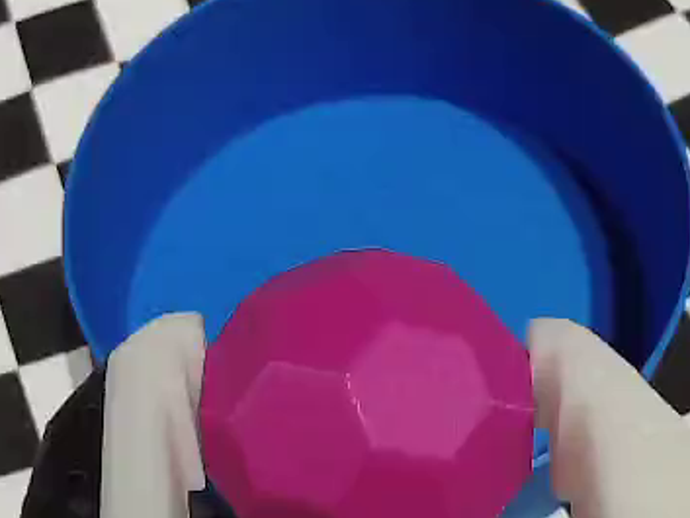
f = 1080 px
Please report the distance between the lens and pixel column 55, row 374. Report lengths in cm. 19.5
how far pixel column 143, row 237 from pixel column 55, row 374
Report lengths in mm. 33
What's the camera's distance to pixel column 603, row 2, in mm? 231
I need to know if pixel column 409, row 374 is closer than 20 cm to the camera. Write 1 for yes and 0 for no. 1
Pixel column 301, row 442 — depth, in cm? 10.4
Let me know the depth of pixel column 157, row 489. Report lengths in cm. 9.4
